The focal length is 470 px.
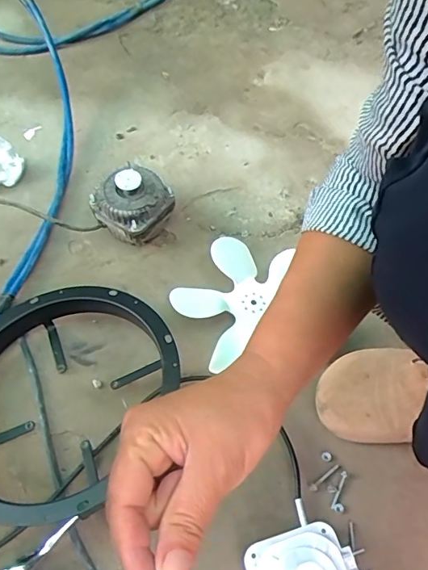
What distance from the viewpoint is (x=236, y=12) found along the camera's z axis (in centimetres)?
86.1

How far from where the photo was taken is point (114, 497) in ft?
0.732

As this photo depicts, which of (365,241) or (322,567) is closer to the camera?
(365,241)

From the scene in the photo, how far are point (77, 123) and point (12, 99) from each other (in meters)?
0.126

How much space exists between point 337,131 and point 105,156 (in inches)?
13.32

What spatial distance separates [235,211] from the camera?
2.125ft

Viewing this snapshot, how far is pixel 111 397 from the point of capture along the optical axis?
0.501m

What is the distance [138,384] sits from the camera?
1.666 ft

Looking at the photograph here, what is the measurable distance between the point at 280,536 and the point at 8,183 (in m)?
0.548

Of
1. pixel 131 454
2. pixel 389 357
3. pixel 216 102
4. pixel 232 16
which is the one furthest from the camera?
pixel 232 16

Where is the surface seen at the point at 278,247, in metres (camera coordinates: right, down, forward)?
(0.084, -0.049, 0.618)

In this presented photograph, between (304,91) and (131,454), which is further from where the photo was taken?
(304,91)

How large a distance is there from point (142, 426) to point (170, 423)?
0.015 metres

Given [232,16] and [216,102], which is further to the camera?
[232,16]

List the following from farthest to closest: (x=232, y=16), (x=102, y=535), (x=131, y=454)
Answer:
(x=232, y=16) > (x=102, y=535) > (x=131, y=454)

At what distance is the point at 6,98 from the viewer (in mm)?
729

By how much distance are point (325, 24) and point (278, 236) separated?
45.3 centimetres

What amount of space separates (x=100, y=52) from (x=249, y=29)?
0.254m

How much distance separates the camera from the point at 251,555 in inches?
15.53

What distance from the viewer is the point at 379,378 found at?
0.473 m

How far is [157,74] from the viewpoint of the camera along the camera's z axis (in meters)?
0.761

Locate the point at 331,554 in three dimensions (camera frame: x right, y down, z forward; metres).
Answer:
(0.099, 0.228, 0.380)

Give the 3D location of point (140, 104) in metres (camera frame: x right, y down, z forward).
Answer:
(-0.108, -0.267, 0.723)
